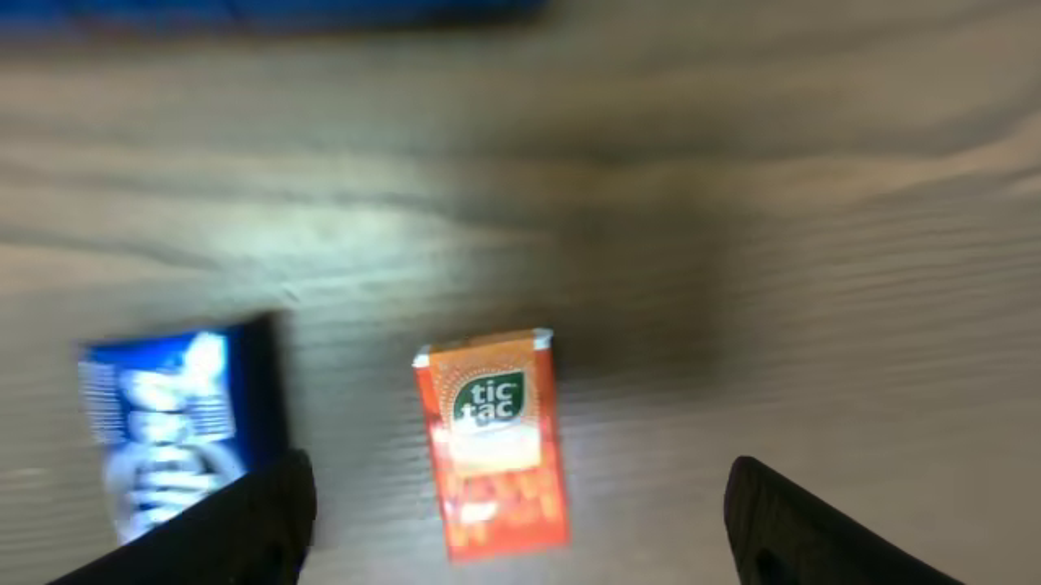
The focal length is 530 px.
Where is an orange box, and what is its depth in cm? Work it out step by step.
Pixel: (490, 442)
Edge pixels: (481, 337), (510, 553)
Size in pixels = sqrt((510 - 481)^2 + (553 - 337)^2) = 218 px
Real size ≈ 6.9 cm
Depth = focal length * real size / size in pixels = 530 * 6.9 / 218 = 16.8 cm
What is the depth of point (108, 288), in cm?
16.0
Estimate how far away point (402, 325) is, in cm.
17.2
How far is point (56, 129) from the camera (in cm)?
15.5
